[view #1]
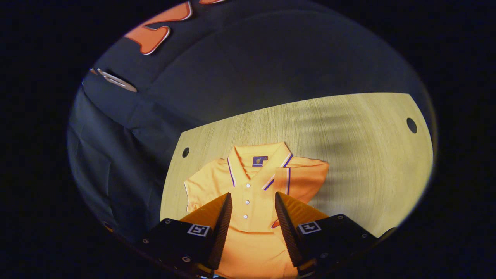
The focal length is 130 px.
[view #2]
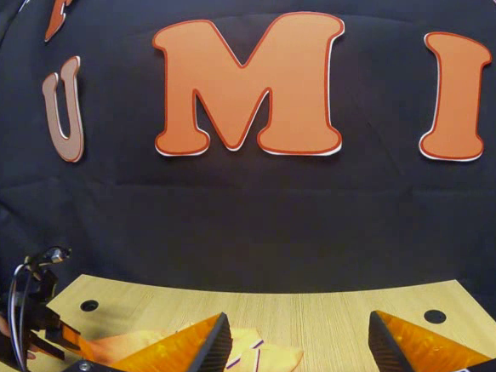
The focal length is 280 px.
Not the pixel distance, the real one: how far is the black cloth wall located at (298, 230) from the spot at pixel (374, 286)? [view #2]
261 millimetres
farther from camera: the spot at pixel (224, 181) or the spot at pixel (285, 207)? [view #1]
the spot at pixel (224, 181)
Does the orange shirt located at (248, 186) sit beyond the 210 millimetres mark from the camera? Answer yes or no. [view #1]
yes
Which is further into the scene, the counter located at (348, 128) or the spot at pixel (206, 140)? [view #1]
the spot at pixel (206, 140)
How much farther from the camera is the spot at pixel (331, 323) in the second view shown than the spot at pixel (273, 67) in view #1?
258 millimetres
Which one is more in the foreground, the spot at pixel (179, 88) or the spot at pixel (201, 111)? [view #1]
the spot at pixel (179, 88)
